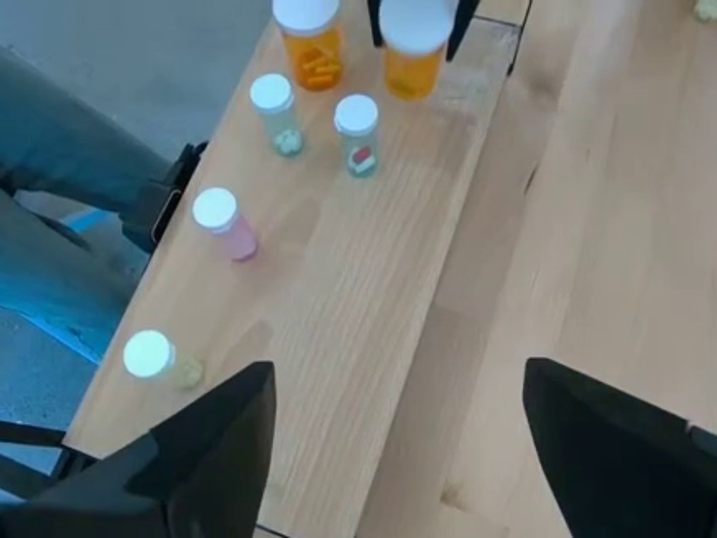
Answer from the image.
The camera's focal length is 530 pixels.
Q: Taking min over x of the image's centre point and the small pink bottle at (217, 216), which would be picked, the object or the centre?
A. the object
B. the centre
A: A.
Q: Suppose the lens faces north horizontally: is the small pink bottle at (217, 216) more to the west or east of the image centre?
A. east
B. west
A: B.
